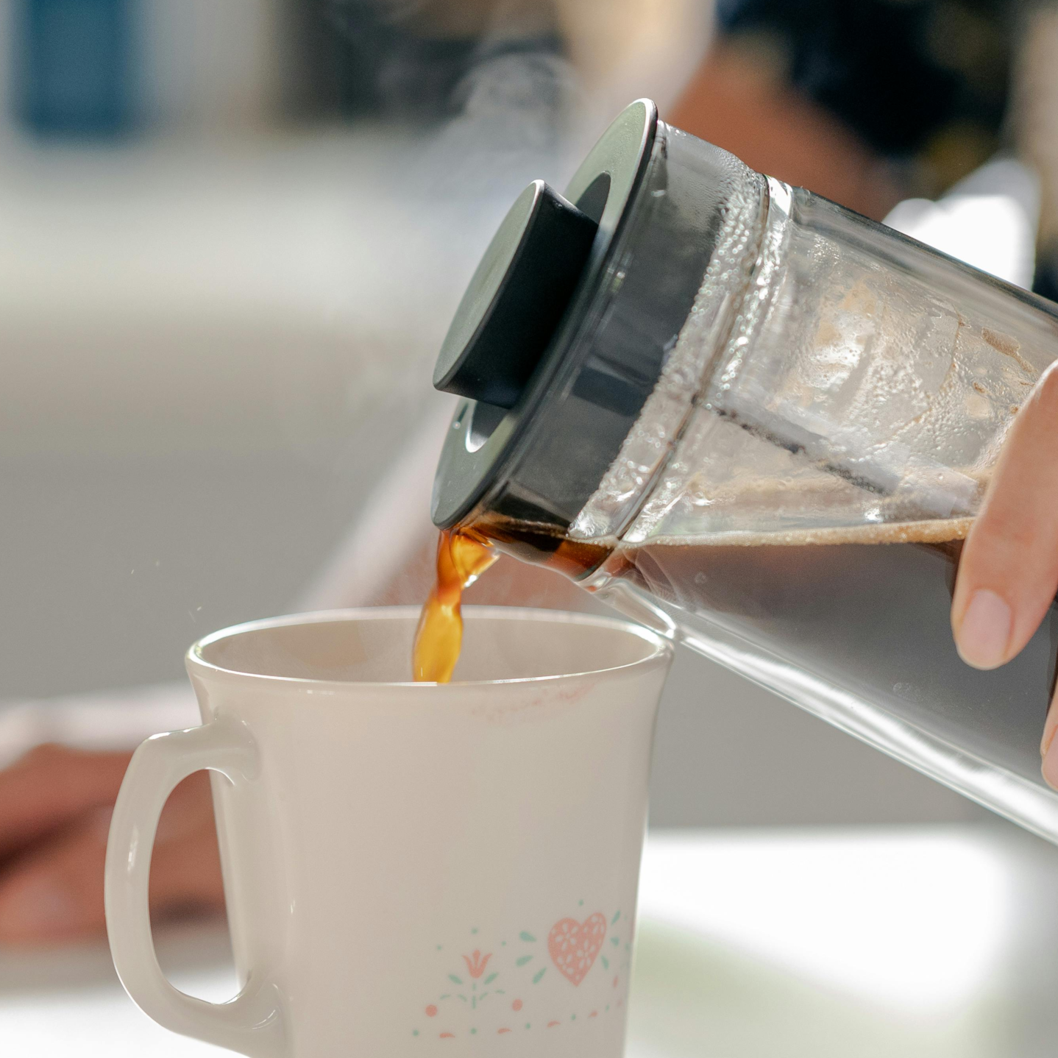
What's nearer the camera in this picture, point (211, 137) or the metal lid on carafe at (581, 325)?
Answer:
the metal lid on carafe at (581, 325)
distance the blue container in background at (73, 21) and the metal lid on carafe at (581, 325)
Give it in centimetres. Write numbers in words.
Answer:
one hundred forty-one centimetres
I'd like the distance from the camera to the blue container in background. Give it in centimetres. Write numbers in words.
Answer:
one hundred eighty-four centimetres
I'm wondering how far point (2, 388) is from the white ceramic mug at (414, 880). Give it in centimetres. Write numbers in words.
Answer:
one hundred eleven centimetres
Tell me the distance from the viewpoint to the white ceramic mug. Give it in centimetres. Write numbers in words.
Answer:
fifty-six centimetres
is the mug handle at (135, 903) further away than 30 centimetres from cam
Answer:
yes
